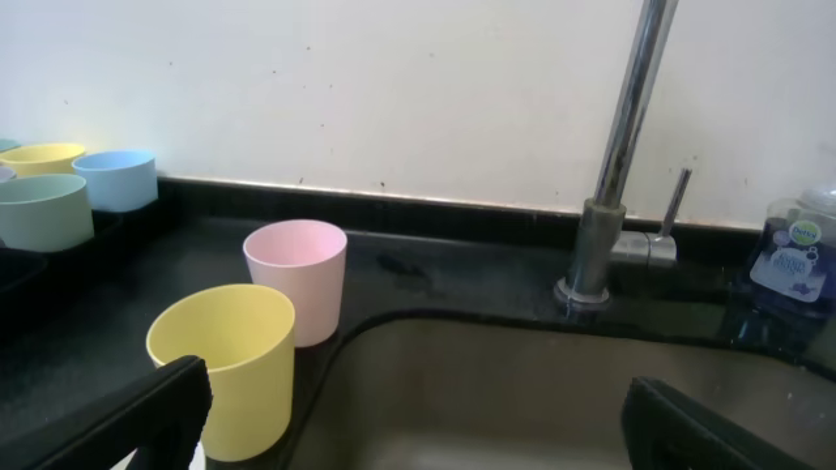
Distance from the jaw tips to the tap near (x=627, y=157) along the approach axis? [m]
Along the gripper's pointing direction, the tap near (x=627, y=157) lies ahead of the fingertips by 0.283m.
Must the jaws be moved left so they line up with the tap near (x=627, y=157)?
no
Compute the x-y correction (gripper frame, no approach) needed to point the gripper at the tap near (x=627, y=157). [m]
To center the tap near (x=627, y=157) on the tool axis, the gripper moves 0.172m to the right and 0.033m down.
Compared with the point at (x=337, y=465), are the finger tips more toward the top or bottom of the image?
The finger tips are nearer the top of the image than the point at (x=337, y=465).
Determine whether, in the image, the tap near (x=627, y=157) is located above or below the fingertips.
The tap near (x=627, y=157) appears above the fingertips in the image.
